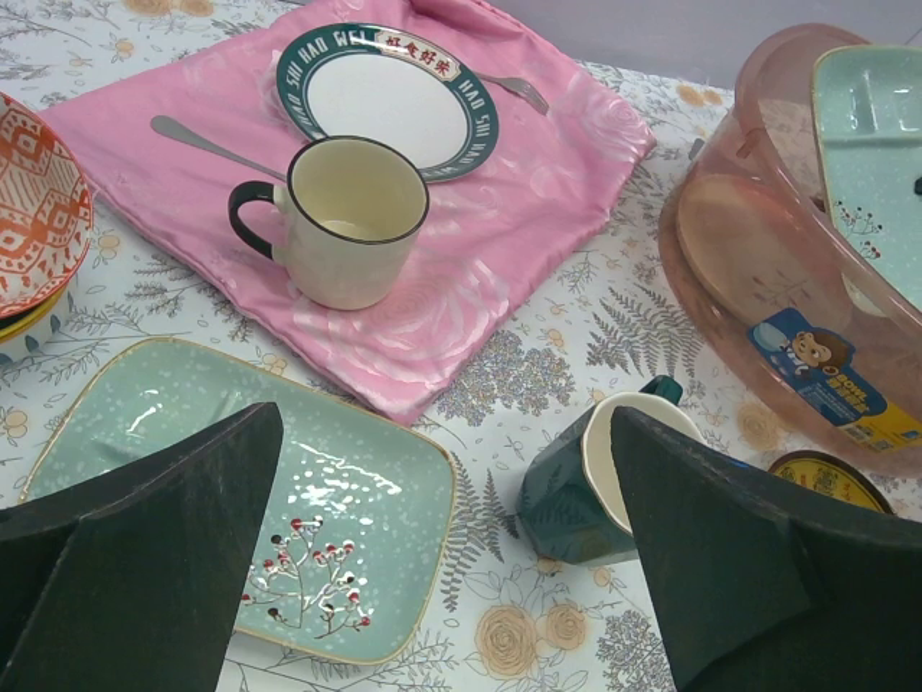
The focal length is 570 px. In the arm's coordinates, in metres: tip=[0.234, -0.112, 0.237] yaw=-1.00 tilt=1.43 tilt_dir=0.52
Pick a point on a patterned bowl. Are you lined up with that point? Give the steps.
Patterned bowl: at (30, 330)
Spot straight below the gripper: (326, 565)
Offset right in the image ≈ -0.171 m
Offset up in the image ≈ 0.095 m
Image right, in the arm's axes = (cos(yaw), sin(yaw)) = (cos(-1.00), sin(-1.00)) = (0.540, -0.841)
Image up, in the arm's axes = (-sin(yaw), cos(yaw)) = (0.841, 0.540)
Move = offset right · image right + offset up · image up = -0.171 · (0.540, -0.841) + 0.095 · (0.841, 0.540) = (-0.012, 0.195) m
Goal = tip + move = (0.234, -0.112) + (-0.012, 0.195) = (0.222, 0.083) m
Distance to move = √((-0.012)² + 0.195²) = 0.195 m
Lined up (within 0.02 m)? 0.195 ≥ 0.02, so no
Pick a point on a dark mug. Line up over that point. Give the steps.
Dark mug: at (571, 503)
Spot straight below the gripper: (326, 565)
Offset right in the image ≈ 0.110 m
Offset up in the image ≈ 0.023 m
Image right, in the arm's axes = (cos(yaw), sin(yaw)) = (cos(-1.00), sin(-1.00)) = (0.540, -0.841)
Image up, in the arm's axes = (-sin(yaw), cos(yaw)) = (0.841, 0.540)
Move = offset right · image right + offset up · image up = 0.110 · (0.540, -0.841) + 0.023 · (0.841, 0.540) = (0.079, -0.080) m
Goal = tip + move = (0.234, -0.112) + (0.079, -0.080) = (0.313, -0.192) m
Distance to move = √(0.079² + (-0.080)²) = 0.112 m
Lined up before moving (within 0.02 m)? 0.112 ≥ 0.02, so no
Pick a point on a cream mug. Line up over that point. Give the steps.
Cream mug: at (353, 201)
Spot straight below the gripper: (326, 565)
Offset right in the image ≈ -0.016 m, ignoring height (the point only appears right of the landing spot because of the viewpoint)
Offset up in the image ≈ 0.240 m
Image right, in the arm's axes = (cos(yaw), sin(yaw)) = (cos(-1.00), sin(-1.00)) = (0.540, -0.841)
Image up, in the arm's axes = (-sin(yaw), cos(yaw)) = (0.841, 0.540)
Move = offset right · image right + offset up · image up = -0.016 · (0.540, -0.841) + 0.240 · (0.841, 0.540) = (0.193, 0.143) m
Goal = tip + move = (0.234, -0.112) + (0.193, 0.143) = (0.427, 0.031) m
Distance to move = √(0.193² + 0.143²) = 0.240 m
Lined up before moving (within 0.02 m)? 0.240 ≥ 0.02, so no
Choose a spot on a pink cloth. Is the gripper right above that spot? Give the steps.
Pink cloth: at (507, 222)
Spot straight below the gripper: (326, 565)
Offset right in the image ≈ 0.119 m
Offset up in the image ≈ 0.286 m
Image right, in the arm's axes = (cos(yaw), sin(yaw)) = (cos(-1.00), sin(-1.00)) = (0.540, -0.841)
Image up, in the arm's axes = (-sin(yaw), cos(yaw)) = (0.841, 0.540)
Move = offset right · image right + offset up · image up = 0.119 · (0.540, -0.841) + 0.286 · (0.841, 0.540) = (0.305, 0.054) m
Goal = tip + move = (0.234, -0.112) + (0.305, 0.054) = (0.539, -0.058) m
Distance to move = √(0.305² + 0.054²) = 0.310 m
Lined up (within 0.02 m)? 0.310 ≥ 0.02, so no
